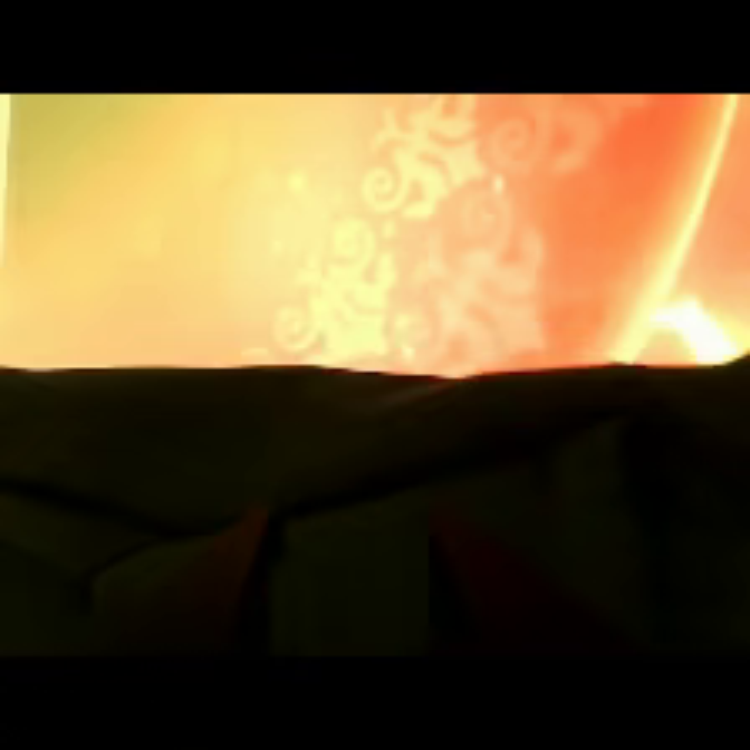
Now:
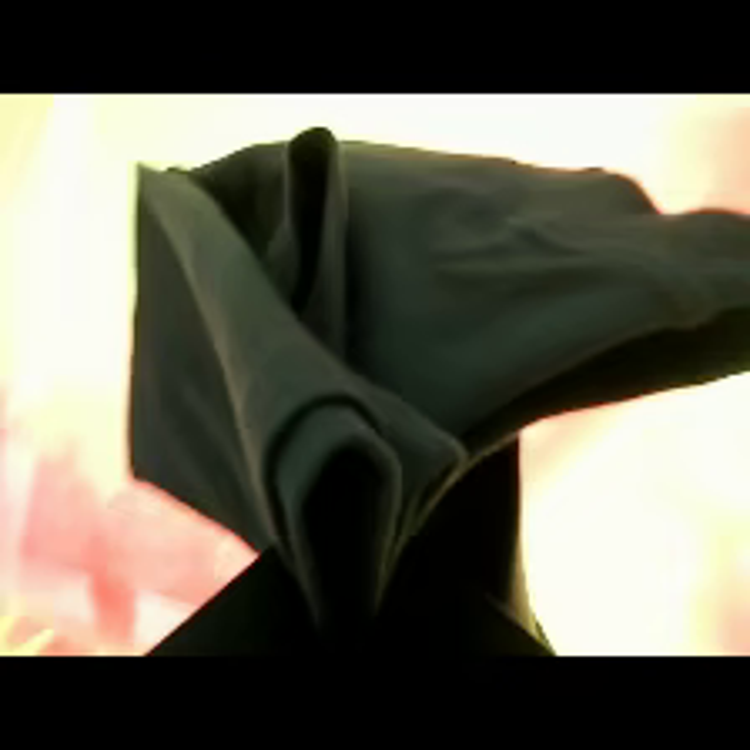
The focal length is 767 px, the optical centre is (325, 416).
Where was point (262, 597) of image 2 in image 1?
on the gripper
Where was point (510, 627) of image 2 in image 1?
on the gripper
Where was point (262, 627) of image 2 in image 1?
on the gripper
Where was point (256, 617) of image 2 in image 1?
on the gripper
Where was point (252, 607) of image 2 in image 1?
on the gripper
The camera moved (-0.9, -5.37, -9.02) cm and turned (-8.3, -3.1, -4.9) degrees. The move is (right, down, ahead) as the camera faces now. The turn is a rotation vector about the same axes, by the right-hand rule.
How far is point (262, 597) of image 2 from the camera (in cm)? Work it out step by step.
In image 1: it moves with the camera, so can't triangulate
Estimated depth ≈ 11.6 cm
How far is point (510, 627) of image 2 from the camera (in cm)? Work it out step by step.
In image 1: it moves with the camera, so can't triangulate
Estimated depth ≈ 11.0 cm
